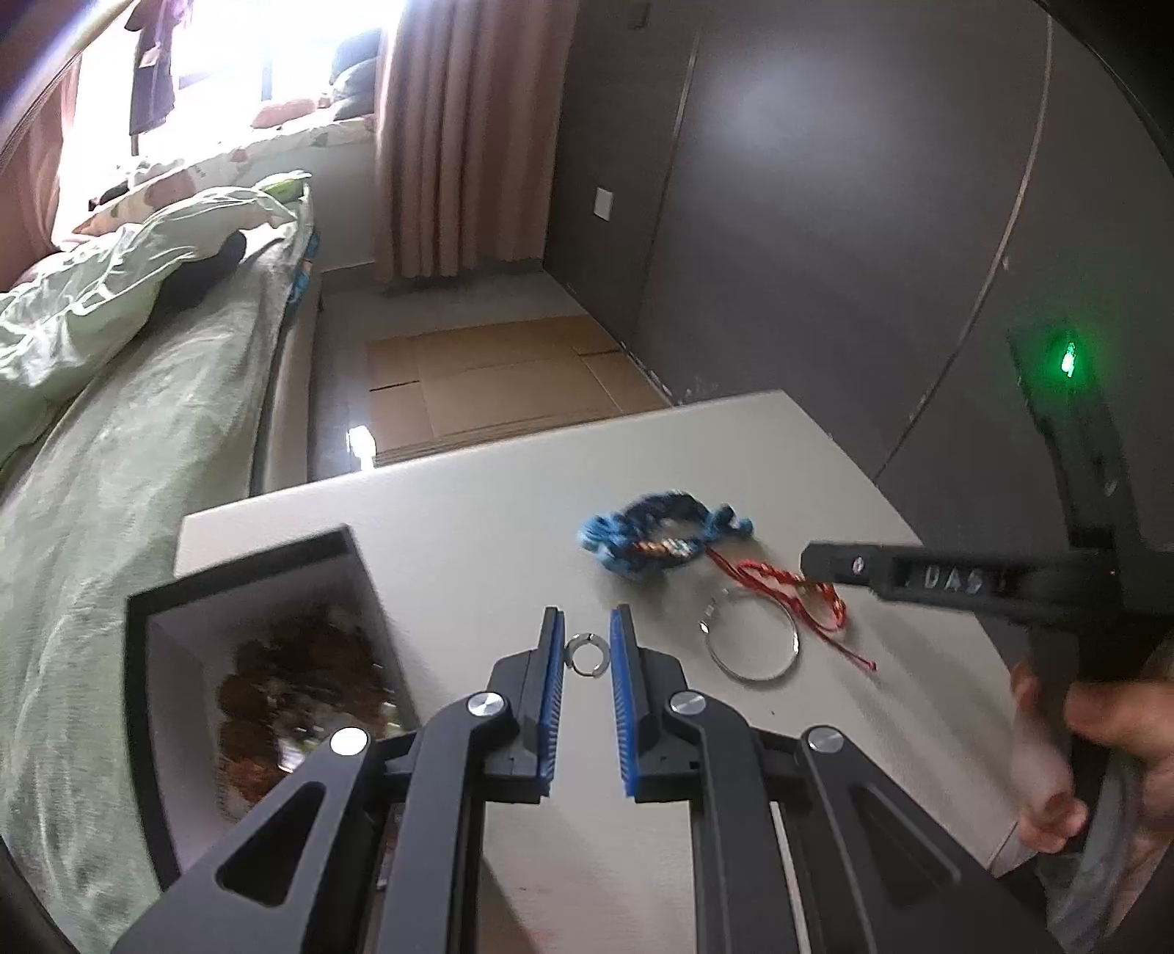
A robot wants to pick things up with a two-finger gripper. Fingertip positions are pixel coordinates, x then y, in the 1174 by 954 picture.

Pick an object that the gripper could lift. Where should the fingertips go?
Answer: [[633, 489], [709, 581]]

